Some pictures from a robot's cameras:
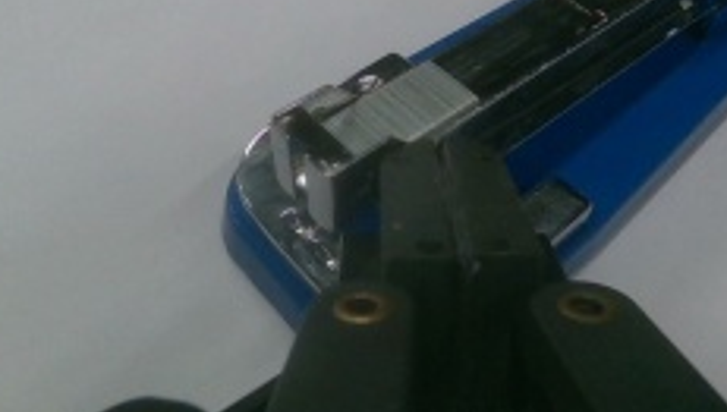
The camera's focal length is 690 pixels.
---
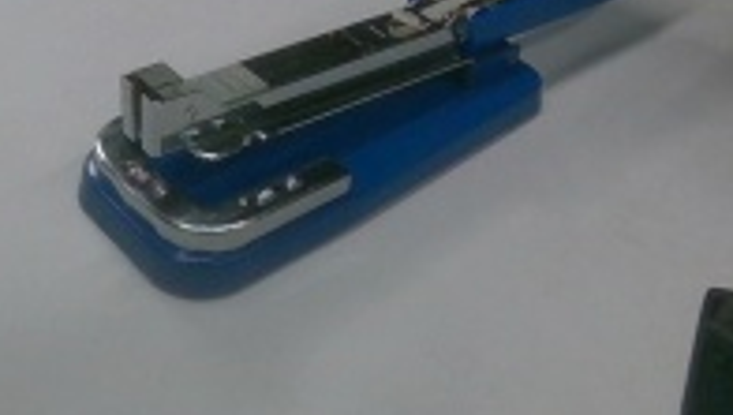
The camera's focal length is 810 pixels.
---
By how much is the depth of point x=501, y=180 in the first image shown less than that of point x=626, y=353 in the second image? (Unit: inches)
4.0
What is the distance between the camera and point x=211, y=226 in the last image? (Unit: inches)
7.0
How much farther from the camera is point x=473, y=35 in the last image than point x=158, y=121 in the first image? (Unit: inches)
3.2
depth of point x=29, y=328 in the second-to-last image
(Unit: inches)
4.9
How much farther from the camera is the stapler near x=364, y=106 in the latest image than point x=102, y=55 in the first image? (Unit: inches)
2.0
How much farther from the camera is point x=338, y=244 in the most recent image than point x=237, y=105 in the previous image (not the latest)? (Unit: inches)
1.8
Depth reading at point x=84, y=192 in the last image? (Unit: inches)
7.7
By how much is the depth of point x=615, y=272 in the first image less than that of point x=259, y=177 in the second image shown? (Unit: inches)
2.5
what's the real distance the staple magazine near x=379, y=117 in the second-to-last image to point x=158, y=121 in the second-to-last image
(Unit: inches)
3.2
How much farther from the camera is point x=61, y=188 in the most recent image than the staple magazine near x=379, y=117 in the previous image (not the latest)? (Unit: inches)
4.5
